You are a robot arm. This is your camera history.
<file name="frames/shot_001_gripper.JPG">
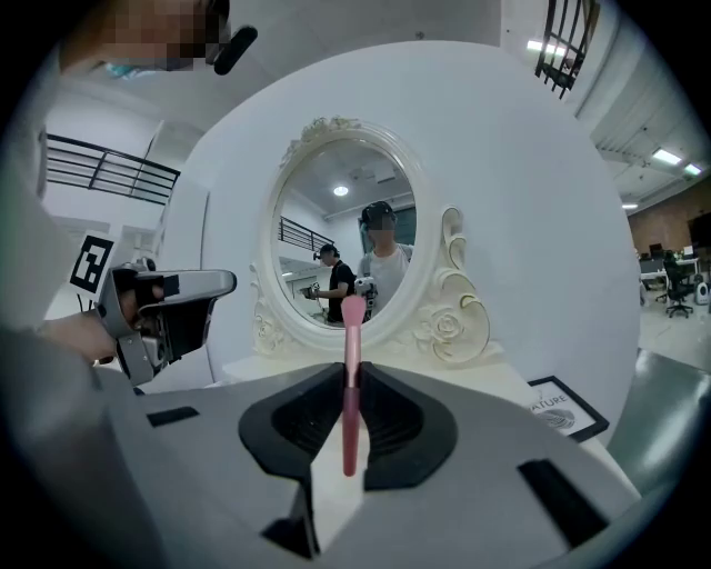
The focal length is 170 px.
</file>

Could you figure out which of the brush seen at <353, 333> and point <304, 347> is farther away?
Point <304, 347> is further.
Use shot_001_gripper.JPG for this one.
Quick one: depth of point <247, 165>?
66.8 centimeters.
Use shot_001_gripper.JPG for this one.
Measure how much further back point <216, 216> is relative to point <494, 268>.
Roughly 51.4 centimeters farther from the camera.
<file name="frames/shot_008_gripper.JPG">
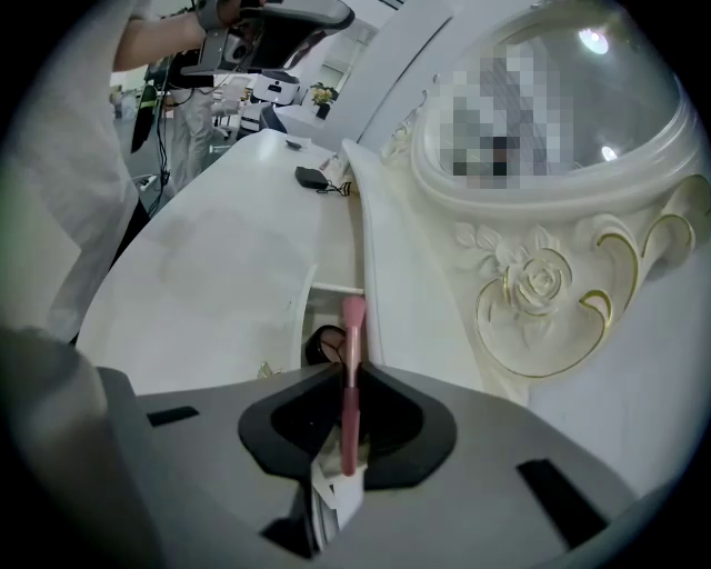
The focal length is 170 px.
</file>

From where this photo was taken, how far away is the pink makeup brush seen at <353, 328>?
I'd say 11.5 centimeters.
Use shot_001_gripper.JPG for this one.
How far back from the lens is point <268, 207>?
The camera is 50.8 centimeters from point <268, 207>.
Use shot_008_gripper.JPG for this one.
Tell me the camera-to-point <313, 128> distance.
It's about 84.4 centimeters away.
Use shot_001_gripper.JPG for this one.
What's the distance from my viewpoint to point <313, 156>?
Somewhere near 48.1 centimeters.
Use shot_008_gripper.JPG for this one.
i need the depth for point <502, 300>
The camera is 14.3 centimeters from point <502, 300>.
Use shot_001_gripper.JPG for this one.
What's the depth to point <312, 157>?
48.4 centimeters from the camera.
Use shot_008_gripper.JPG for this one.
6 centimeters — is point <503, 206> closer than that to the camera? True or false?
false
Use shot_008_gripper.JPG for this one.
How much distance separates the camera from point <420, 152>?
It's 29.0 centimeters away.
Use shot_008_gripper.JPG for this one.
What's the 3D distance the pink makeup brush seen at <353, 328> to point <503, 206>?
Best guess: 21.2 centimeters.
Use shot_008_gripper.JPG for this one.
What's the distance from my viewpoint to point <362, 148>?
Maybe 48.2 centimeters.
